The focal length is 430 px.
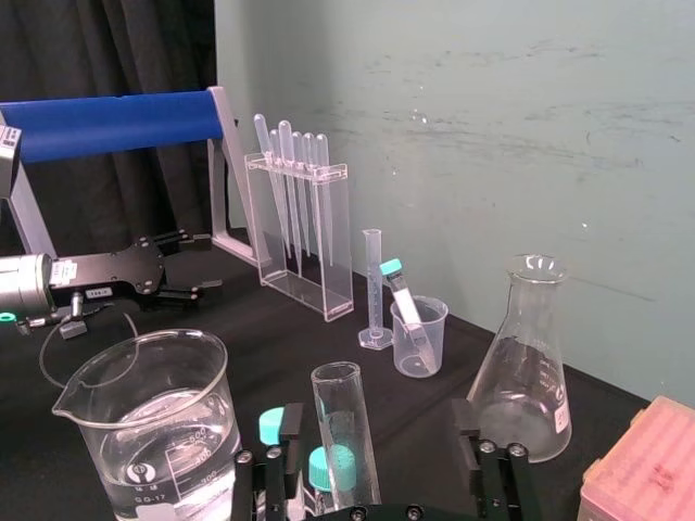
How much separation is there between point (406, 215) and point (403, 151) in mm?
134

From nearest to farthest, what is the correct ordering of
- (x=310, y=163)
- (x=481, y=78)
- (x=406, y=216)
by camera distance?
(x=310, y=163) → (x=481, y=78) → (x=406, y=216)

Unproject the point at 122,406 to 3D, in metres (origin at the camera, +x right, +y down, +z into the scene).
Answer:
(-0.151, 0.092, 0.279)

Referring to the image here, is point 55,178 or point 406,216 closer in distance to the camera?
point 406,216

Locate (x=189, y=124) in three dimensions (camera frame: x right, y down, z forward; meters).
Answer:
(-0.235, -0.208, 0.616)

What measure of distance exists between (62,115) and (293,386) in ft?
1.417

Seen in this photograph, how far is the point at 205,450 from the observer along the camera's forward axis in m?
0.257

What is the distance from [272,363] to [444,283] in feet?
1.683

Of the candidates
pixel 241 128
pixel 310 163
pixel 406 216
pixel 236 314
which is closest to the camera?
pixel 310 163

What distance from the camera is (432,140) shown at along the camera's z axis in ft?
2.657

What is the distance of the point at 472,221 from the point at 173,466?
670mm

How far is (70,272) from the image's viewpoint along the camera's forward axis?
1.287ft

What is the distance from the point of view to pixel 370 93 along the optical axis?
900mm

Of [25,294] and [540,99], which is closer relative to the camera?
[25,294]

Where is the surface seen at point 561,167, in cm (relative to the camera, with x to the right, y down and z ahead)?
(31.6, -15.0, 63.8)

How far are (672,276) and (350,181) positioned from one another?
0.678 metres

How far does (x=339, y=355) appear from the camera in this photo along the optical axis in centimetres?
47.2

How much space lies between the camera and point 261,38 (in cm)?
115.8

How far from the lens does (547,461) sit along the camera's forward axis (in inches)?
12.94

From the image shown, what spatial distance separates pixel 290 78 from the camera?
1.107 metres

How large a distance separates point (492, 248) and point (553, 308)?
49.1 cm

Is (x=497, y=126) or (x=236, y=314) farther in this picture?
(x=497, y=126)

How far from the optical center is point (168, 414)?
0.781 ft
